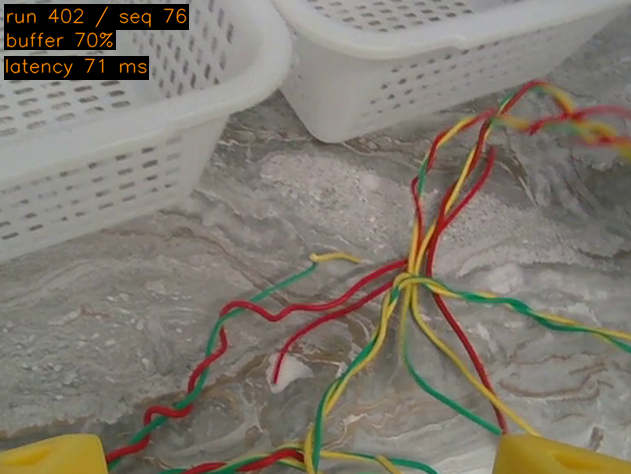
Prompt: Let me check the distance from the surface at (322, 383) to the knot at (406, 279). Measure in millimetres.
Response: about 71 millimetres

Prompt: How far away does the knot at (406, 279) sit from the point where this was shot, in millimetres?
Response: about 275 millimetres

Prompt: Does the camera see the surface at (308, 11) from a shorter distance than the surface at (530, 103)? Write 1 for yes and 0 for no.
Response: 1

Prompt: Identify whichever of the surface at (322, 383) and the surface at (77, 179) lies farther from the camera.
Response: the surface at (322, 383)

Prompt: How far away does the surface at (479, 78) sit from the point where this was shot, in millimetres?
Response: about 317 millimetres

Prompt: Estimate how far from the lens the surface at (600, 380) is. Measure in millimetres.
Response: about 267 millimetres

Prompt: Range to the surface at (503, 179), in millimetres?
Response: about 332 millimetres

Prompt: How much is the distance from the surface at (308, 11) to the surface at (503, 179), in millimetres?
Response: about 174 millimetres

